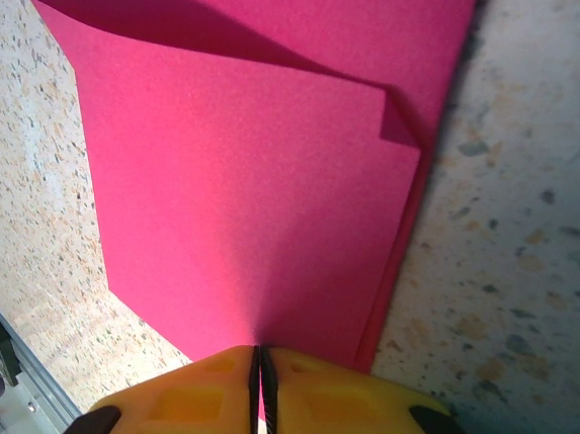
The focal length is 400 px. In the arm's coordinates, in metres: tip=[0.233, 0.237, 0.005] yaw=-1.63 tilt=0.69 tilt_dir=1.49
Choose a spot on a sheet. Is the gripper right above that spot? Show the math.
Sheet: pixel (256, 194)
Where the gripper would land: (264, 363)
Offset right in the image ≈ -0.002 m
Offset up in the image ≈ 0.043 m
Image right, in the arm's axes = (cos(yaw), sin(yaw)) = (cos(-1.63), sin(-1.63)) = (-0.059, -0.998)
Image up, in the arm's axes = (-sin(yaw), cos(yaw)) = (0.998, -0.059)
Move = offset right × image right + offset up × image up = -0.002 × (-0.059, -0.998) + 0.043 × (0.998, -0.059) = (0.043, -0.001) m
Target = tip + move = (0.233, 0.237) + (0.043, -0.001) = (0.276, 0.236) m
Distance to move = √(0.043² + (-0.001)²) = 0.043 m
Lined up (within 0.02 m)? 0.043 ≥ 0.02, so no
